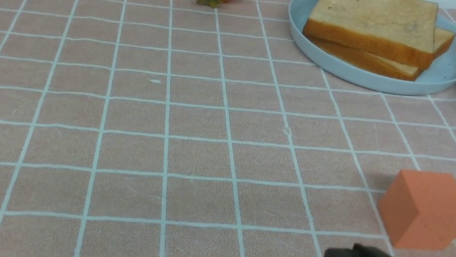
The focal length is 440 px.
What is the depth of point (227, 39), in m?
0.464
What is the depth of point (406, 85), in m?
0.402
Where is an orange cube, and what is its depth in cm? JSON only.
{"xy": [425, 211], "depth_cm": 26.7}
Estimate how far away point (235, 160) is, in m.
0.334
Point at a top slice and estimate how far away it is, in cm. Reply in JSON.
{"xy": [380, 22], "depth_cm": 42.0}
